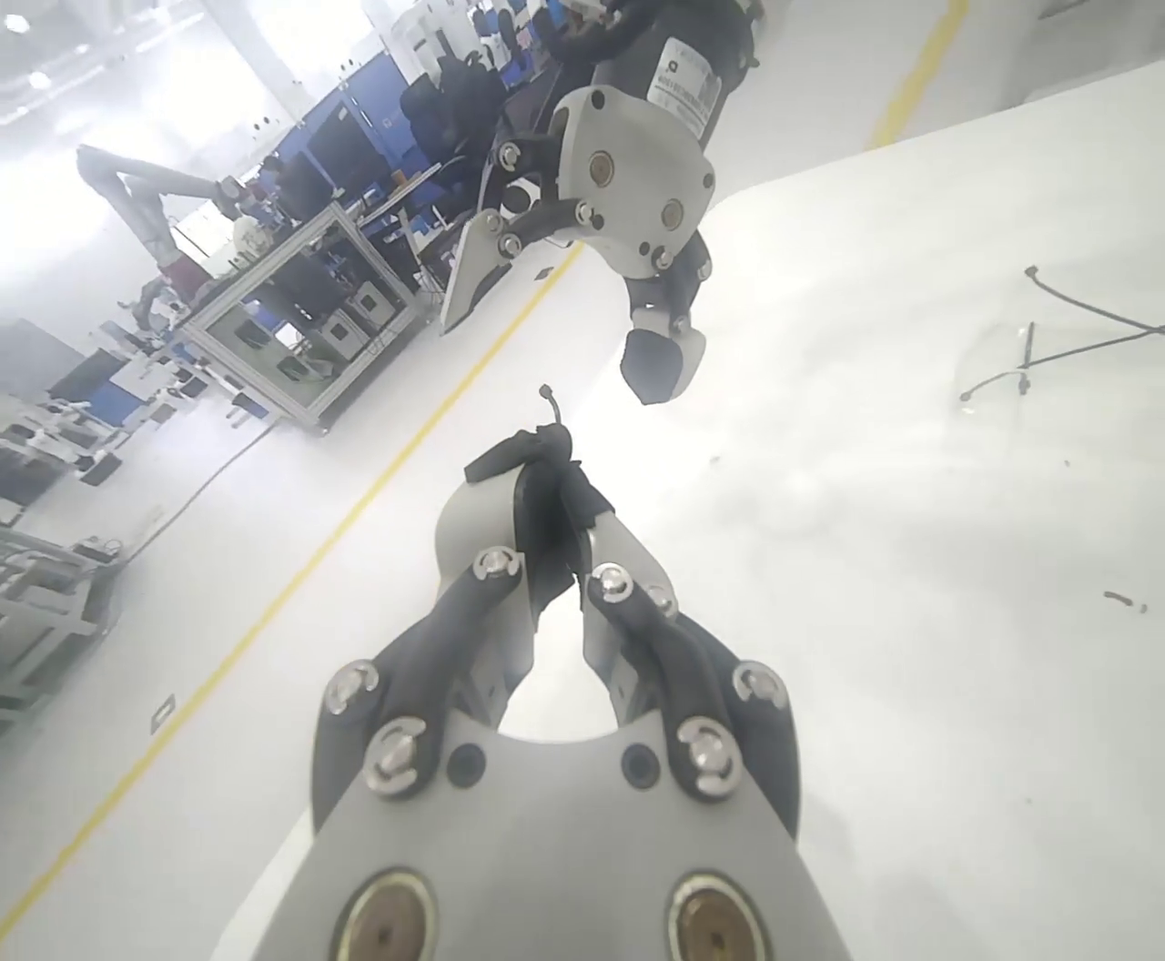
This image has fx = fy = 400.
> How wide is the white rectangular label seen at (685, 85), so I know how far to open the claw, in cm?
2.7 centimetres
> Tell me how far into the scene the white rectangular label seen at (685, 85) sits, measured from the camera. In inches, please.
6.1 inches
